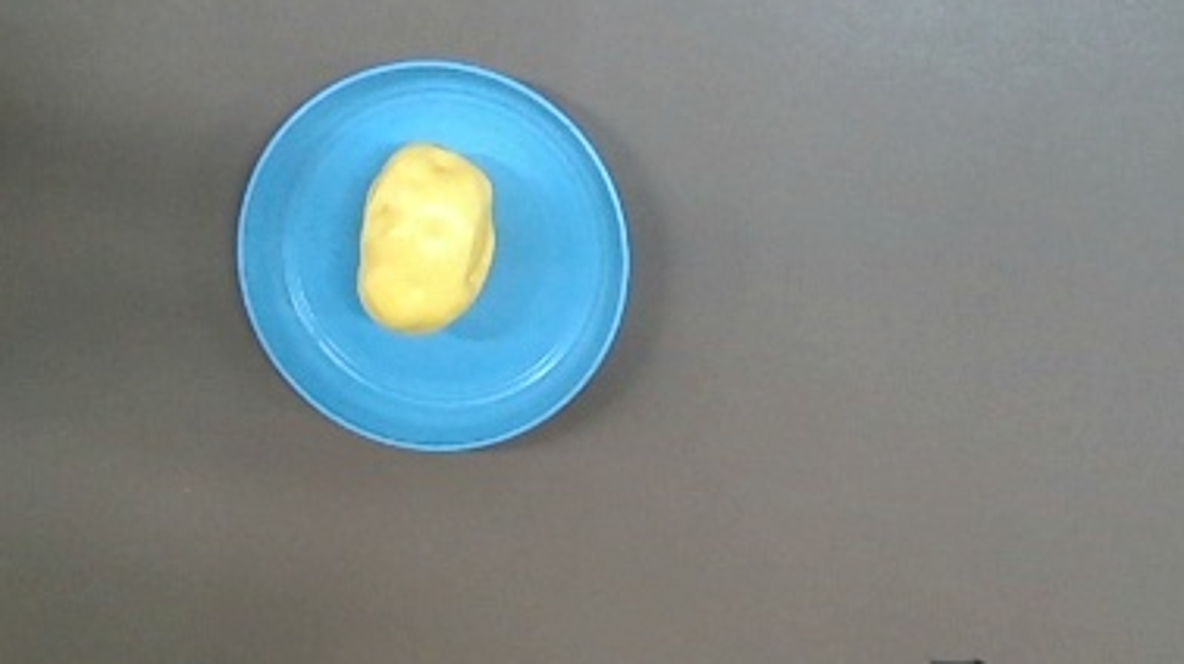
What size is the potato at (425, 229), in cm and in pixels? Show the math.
Real size ≈ 9.2 cm
Endpoints: (425, 142), (425, 333)
Size in the image = 333 − 142 = 191 px
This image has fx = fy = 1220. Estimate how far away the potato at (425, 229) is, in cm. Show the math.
Depth = focal length × real size ÷ size in the image = 1220 × 9.2 ÷ 191 = 58.8 cm
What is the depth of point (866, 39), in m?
0.604
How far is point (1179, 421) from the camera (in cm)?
62.6
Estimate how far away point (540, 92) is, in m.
0.615
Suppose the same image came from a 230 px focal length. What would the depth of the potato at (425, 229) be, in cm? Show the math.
Depth = focal length × real size ÷ size in the image = 230 × 9.2 ÷ 191 = 11.1 cm
